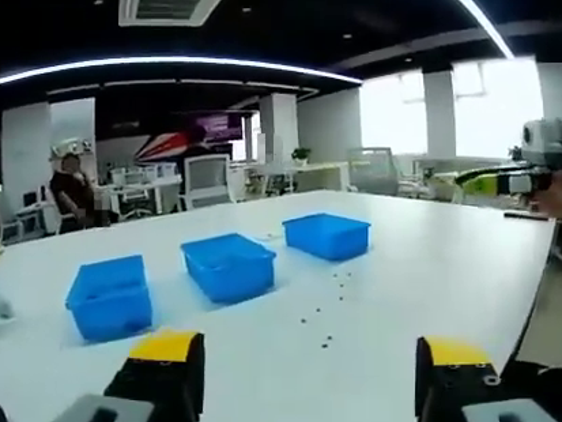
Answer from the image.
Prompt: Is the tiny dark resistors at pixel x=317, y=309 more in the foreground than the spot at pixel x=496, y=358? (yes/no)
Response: no

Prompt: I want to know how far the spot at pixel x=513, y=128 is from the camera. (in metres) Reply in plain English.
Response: The z-distance from the camera to the spot at pixel x=513, y=128 is 3.178 metres.

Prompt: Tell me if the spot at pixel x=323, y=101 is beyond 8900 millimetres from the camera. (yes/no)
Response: no

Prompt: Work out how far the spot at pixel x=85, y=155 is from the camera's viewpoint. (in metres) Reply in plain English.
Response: From where the picture was taken, the spot at pixel x=85, y=155 is about 3.237 metres away.

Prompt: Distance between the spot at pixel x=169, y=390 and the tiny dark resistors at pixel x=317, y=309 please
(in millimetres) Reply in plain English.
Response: Taking depth into account, the spot at pixel x=169, y=390 and the tiny dark resistors at pixel x=317, y=309 are 307 millimetres apart.

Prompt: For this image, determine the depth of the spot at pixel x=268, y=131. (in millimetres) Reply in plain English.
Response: Seen from the camera, the spot at pixel x=268, y=131 lies at a depth of 5116 millimetres.

